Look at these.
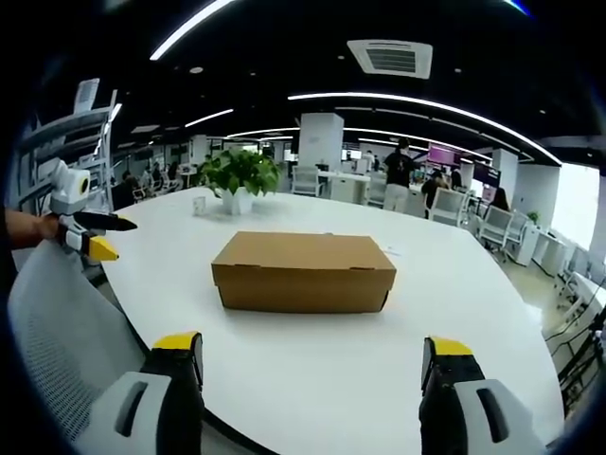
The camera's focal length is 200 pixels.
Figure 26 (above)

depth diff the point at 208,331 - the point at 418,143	-4.898 m
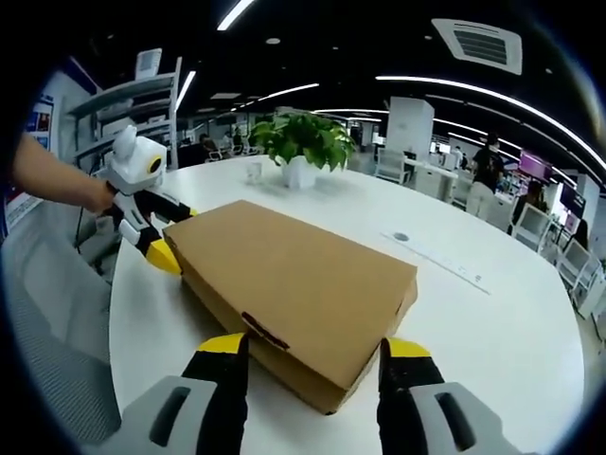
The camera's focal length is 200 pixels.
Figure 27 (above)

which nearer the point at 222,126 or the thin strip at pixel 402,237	the thin strip at pixel 402,237
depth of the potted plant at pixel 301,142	0.600 m
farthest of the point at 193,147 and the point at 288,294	the point at 193,147
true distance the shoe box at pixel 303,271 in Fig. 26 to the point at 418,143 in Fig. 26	6.786 m
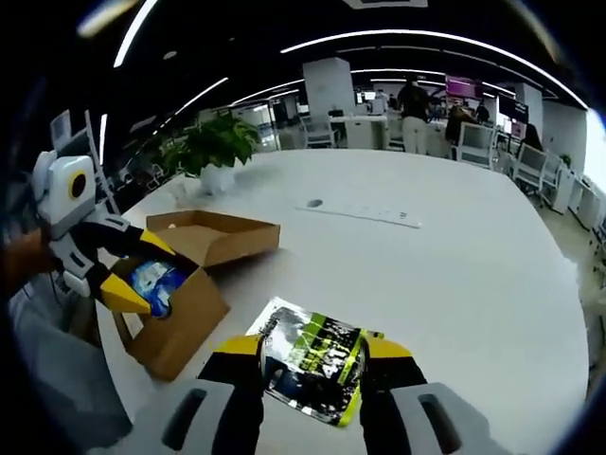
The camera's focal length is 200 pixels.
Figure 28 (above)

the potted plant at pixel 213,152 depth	0.569 m
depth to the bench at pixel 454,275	0.250 m
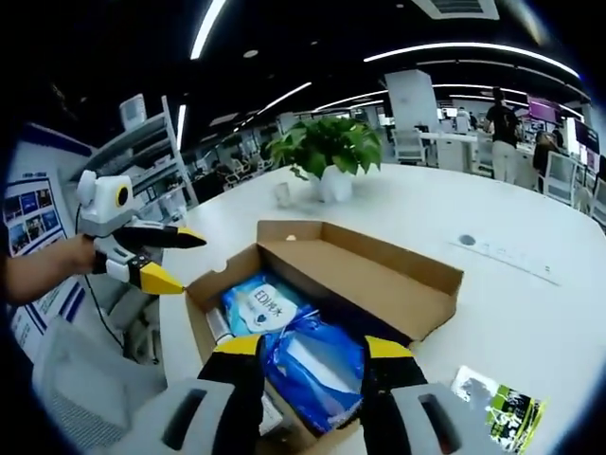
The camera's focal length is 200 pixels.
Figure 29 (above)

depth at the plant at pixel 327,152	0.532 m
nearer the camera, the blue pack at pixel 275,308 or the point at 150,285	the point at 150,285
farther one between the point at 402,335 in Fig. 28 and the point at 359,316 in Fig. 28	the point at 359,316 in Fig. 28
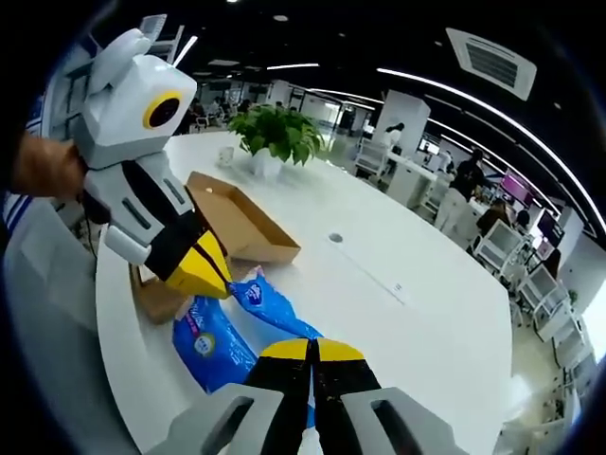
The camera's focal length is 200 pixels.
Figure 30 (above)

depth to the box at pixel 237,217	0.445 m
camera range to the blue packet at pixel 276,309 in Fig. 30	0.133 m
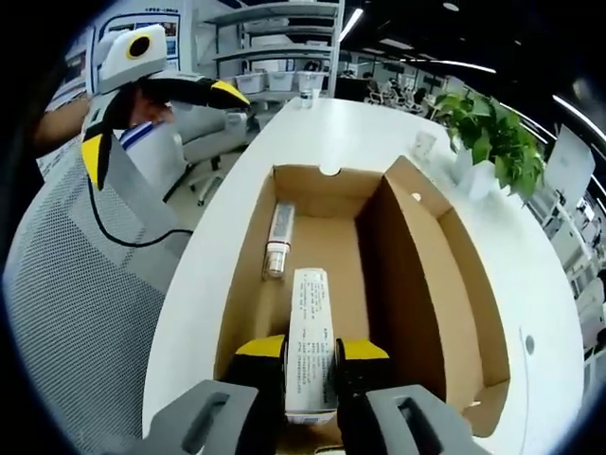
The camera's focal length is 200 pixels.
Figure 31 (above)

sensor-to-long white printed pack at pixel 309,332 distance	0.114 m
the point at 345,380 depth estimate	0.067 m
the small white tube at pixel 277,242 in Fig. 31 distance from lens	0.238 m
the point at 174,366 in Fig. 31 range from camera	0.154 m
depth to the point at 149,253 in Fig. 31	0.204 m
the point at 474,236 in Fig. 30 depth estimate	2.110 m
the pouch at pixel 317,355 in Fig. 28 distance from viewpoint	0.202 m
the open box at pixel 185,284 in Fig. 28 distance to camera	0.200 m
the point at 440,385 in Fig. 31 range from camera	0.093 m
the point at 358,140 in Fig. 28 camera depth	2.734 m
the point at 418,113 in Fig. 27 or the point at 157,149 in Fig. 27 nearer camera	the point at 157,149 in Fig. 27
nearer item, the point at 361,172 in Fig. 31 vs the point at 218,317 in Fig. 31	the point at 218,317 in Fig. 31
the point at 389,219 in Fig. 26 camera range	0.945 m
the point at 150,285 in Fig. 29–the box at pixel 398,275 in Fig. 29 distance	0.332 m
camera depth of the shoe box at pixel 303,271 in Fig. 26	0.296 m
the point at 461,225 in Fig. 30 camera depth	2.208 m
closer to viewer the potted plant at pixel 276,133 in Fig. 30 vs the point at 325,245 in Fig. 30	the point at 325,245 in Fig. 30
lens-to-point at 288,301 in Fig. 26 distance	0.321 m
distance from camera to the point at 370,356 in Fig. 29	0.075 m
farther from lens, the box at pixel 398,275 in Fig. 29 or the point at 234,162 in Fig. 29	the point at 234,162 in Fig. 29
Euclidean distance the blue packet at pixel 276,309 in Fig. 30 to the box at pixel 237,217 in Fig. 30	0.362 m
